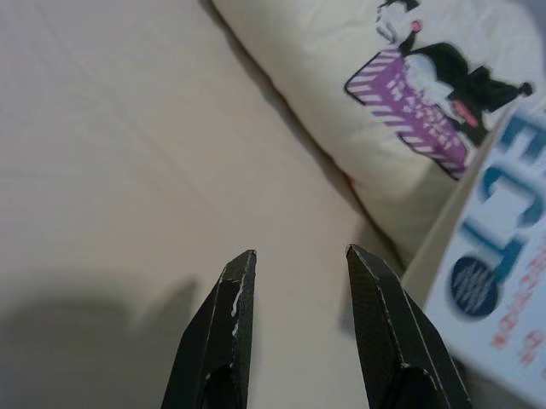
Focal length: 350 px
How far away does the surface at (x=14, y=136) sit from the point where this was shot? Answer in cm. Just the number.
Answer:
16.5
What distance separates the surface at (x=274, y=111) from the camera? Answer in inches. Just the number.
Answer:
11.2
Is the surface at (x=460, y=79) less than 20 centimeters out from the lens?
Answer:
No.
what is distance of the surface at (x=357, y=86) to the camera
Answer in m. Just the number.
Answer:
0.255
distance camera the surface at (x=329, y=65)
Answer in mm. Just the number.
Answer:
256
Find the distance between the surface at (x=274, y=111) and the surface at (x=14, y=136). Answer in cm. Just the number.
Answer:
17.7
